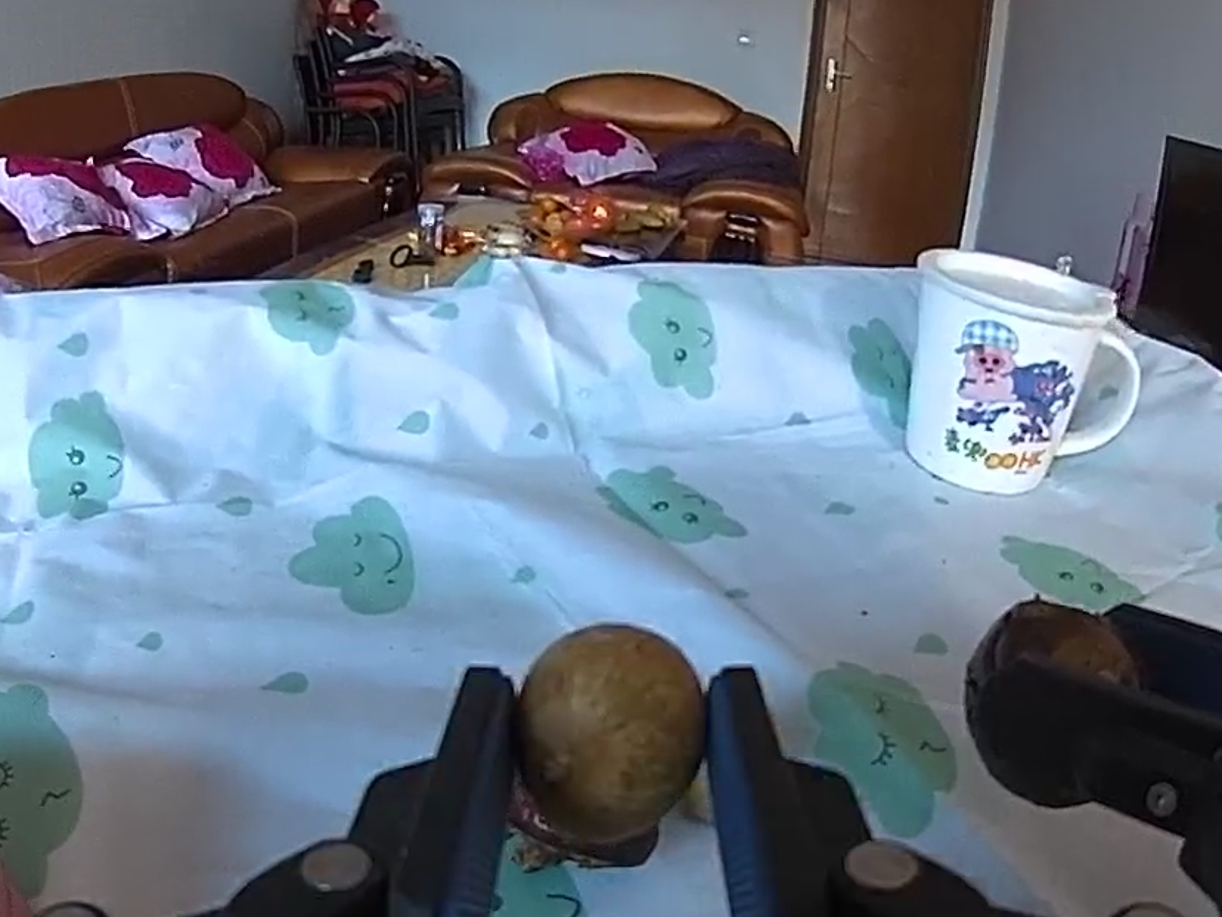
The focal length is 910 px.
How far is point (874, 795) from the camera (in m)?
0.219
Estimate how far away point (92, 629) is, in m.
0.254
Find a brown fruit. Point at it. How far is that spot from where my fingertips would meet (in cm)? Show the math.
Where the fingertips would meet: pixel (608, 704), depth ≈ 13.1 cm
Brown fruit: pixel (614, 694), depth ≈ 11.1 cm
Ahead = object depth − fingertip depth = 11.1 − 13.1 = -2.0 cm
Right of the fingertips ≈ 0.1 cm
Down from the fingertips ≈ -0.7 cm
Total distance = √(ahead² + right² + down²) = √((-2.0)² + 0.1² + (-0.7)²) = 2.1 cm
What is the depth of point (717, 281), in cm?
46.6
